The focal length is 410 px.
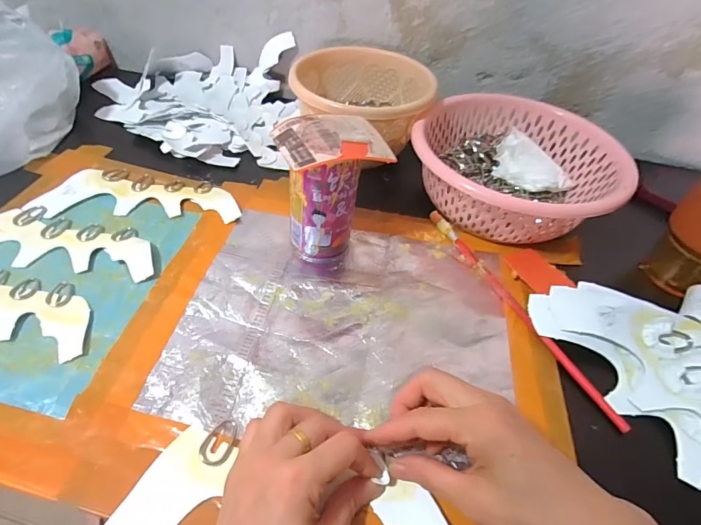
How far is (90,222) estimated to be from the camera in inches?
15.91

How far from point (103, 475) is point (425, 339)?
26.3 cm

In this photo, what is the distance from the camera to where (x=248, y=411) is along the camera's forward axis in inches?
11.88

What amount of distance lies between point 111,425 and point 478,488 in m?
0.25

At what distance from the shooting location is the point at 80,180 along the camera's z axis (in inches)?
17.03

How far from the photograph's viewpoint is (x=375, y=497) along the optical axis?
0.904ft

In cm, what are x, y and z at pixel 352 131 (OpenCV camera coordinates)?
(0.0, -11.3, 35.5)

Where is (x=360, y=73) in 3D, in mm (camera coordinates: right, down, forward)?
(12, -260, 568)

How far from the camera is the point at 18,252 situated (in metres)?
0.37

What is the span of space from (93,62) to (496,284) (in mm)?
672

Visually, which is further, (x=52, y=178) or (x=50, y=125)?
(x=50, y=125)

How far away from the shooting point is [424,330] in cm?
37.0

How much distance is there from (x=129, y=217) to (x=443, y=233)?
0.34m

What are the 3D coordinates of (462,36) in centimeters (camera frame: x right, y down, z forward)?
(14.5, -29.9, 55.9)

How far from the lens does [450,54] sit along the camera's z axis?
0.57 metres

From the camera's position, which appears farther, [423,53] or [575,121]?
[423,53]

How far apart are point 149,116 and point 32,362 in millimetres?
361

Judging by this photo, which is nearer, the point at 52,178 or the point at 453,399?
the point at 453,399

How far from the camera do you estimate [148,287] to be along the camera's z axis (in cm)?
36.2

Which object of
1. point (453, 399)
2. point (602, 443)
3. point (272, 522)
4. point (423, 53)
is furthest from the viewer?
point (423, 53)

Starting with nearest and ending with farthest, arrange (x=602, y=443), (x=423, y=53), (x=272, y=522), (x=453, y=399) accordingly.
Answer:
1. (x=272, y=522)
2. (x=453, y=399)
3. (x=602, y=443)
4. (x=423, y=53)

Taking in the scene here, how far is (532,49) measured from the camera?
0.56m

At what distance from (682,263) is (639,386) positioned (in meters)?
0.17
